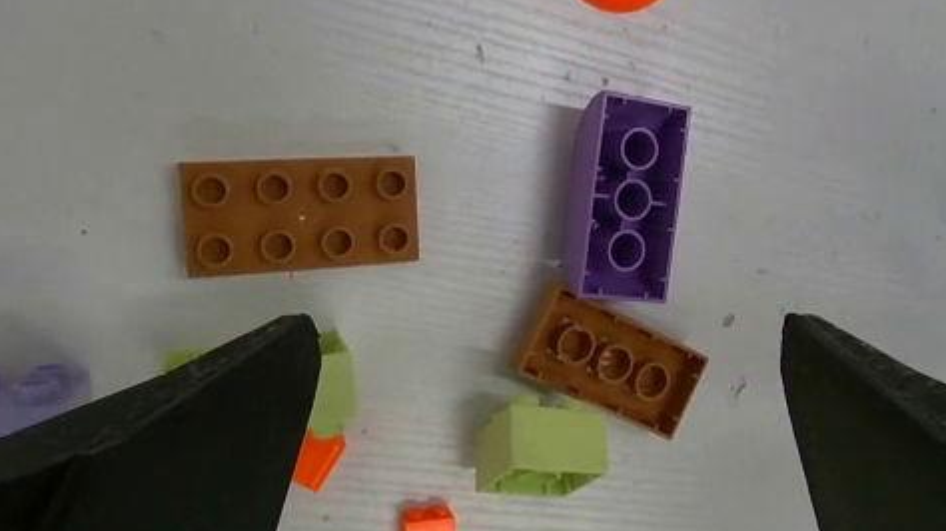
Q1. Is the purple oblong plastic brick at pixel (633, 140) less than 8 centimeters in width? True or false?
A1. true

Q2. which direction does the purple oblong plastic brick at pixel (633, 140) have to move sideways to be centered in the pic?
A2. left

